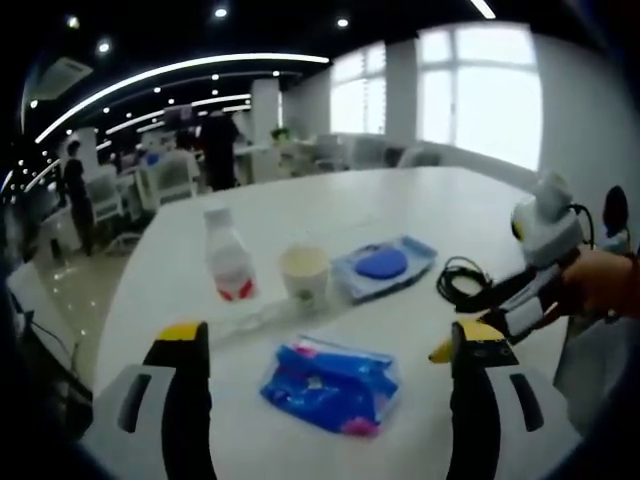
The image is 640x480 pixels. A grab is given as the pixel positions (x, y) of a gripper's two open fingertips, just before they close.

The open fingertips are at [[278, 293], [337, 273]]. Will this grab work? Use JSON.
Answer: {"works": true}

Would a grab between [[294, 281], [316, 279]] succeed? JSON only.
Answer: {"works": false, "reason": "too_narrow"}

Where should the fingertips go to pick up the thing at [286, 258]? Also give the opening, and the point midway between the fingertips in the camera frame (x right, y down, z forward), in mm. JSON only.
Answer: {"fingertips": [[274, 279], [336, 274]], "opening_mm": 88, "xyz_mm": [-32, 60, 294]}

